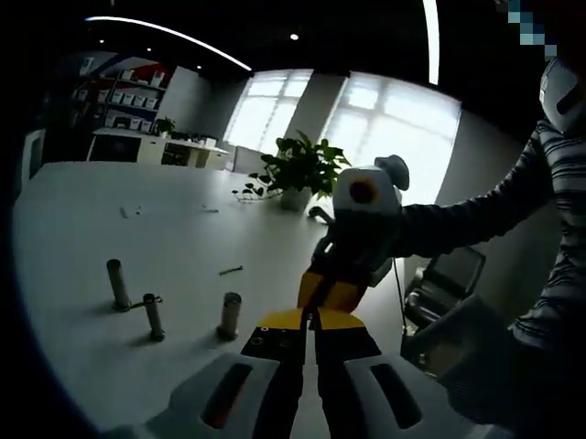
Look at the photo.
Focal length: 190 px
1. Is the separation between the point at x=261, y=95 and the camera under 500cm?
Yes.
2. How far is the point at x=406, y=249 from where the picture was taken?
24.4cm.
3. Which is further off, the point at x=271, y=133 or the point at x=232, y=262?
The point at x=271, y=133.
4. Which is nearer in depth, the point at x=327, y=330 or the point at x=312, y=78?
The point at x=327, y=330.
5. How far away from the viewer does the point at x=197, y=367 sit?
13.5cm.
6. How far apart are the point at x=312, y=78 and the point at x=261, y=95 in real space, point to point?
133.2cm.
